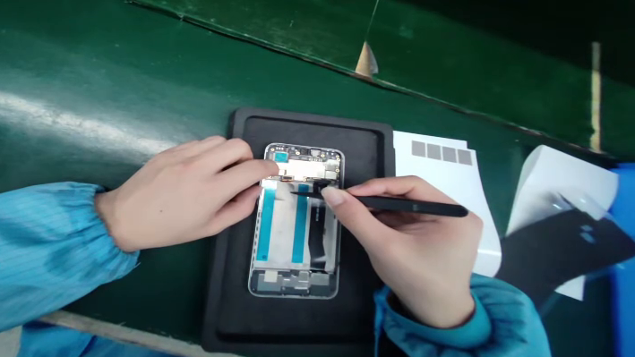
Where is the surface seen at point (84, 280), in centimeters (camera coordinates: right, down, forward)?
(-13.4, 8.2, 15.5)

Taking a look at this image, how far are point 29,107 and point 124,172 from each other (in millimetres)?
111

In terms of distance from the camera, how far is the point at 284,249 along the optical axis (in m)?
0.27

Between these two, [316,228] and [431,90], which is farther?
[431,90]

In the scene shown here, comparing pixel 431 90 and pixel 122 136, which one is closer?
pixel 122 136

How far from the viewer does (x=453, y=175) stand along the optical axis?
1.165 feet

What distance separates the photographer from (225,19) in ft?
0.75

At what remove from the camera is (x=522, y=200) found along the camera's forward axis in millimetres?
401

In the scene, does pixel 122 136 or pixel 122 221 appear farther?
pixel 122 136

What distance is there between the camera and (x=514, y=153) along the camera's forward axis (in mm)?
409

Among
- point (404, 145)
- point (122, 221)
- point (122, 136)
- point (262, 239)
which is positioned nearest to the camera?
point (122, 221)

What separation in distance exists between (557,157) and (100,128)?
18.80 inches

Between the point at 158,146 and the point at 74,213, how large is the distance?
0.10 meters

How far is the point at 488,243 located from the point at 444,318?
136 mm

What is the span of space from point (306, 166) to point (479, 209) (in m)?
0.18

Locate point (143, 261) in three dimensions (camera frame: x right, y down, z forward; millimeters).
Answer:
(-136, 89, 221)

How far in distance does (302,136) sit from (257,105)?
58 millimetres

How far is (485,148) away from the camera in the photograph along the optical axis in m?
0.39

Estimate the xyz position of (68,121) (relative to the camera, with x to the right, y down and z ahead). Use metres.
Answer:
(-0.206, -0.057, 0.184)

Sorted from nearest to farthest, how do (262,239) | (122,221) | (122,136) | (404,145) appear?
(122,221)
(122,136)
(262,239)
(404,145)

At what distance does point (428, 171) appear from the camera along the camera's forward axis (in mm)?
341

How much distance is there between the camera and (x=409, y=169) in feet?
1.09

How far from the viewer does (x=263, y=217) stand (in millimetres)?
258
